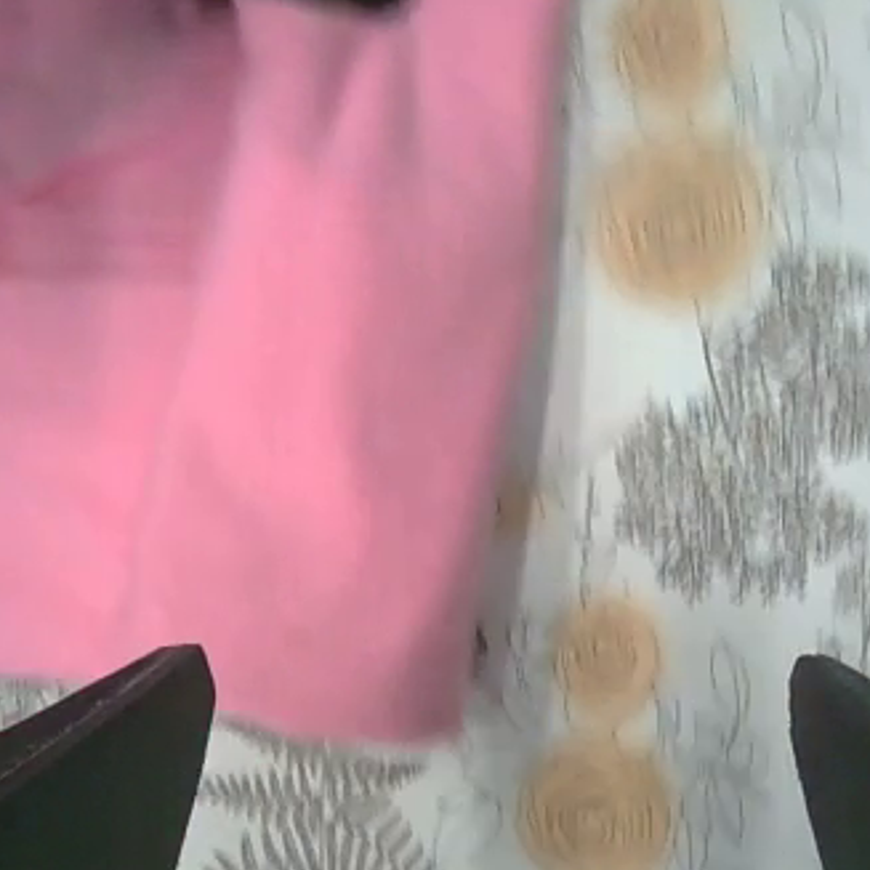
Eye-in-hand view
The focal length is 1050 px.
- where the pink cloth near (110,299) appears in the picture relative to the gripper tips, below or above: Above.
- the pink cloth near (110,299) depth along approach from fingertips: 14cm.
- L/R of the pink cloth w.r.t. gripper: Left.
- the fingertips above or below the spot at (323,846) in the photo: Above.
